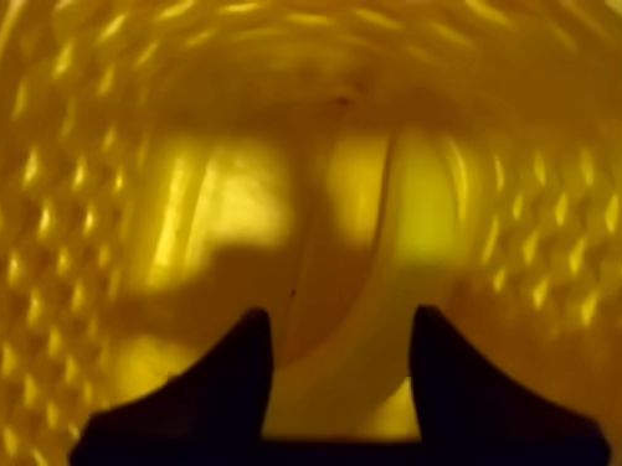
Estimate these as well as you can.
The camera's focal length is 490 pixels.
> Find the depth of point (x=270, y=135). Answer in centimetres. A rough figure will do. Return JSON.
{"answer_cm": 19}
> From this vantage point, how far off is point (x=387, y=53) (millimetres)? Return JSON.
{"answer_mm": 169}
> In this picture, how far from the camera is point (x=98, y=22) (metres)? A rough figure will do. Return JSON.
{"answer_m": 0.12}
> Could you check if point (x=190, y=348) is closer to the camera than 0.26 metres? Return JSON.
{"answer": true}
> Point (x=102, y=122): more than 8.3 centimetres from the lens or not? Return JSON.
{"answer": true}
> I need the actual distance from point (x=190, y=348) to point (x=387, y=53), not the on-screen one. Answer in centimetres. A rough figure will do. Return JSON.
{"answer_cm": 14}
